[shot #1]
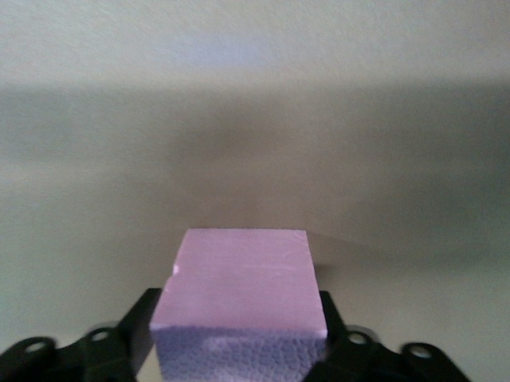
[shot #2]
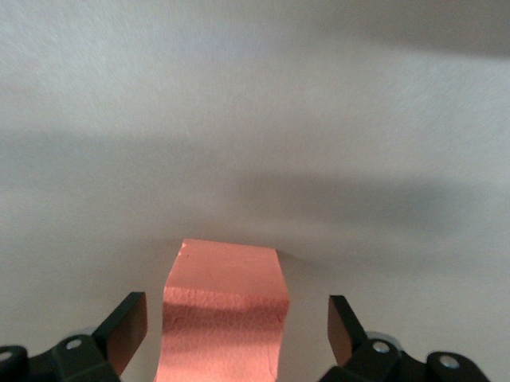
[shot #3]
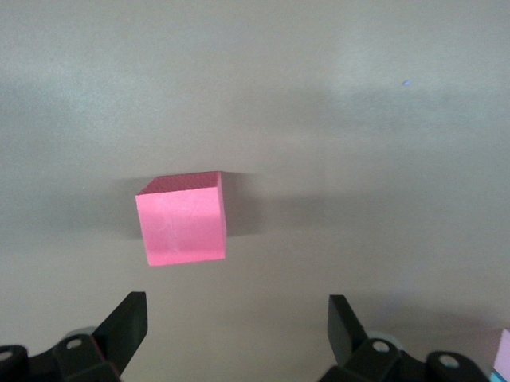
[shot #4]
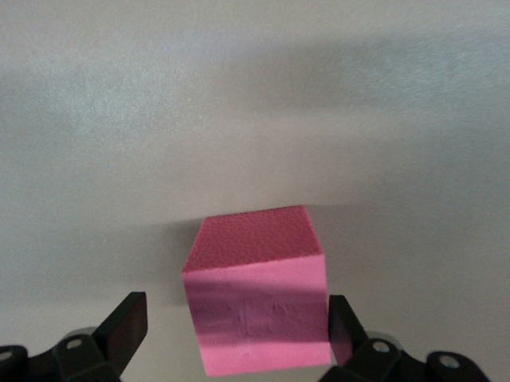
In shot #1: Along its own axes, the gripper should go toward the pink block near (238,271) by 0.3 cm to the right and 3.5 cm up.
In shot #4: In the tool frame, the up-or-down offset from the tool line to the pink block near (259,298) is 2.0 cm up.
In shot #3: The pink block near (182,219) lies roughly 9.4 cm from the fingertips.
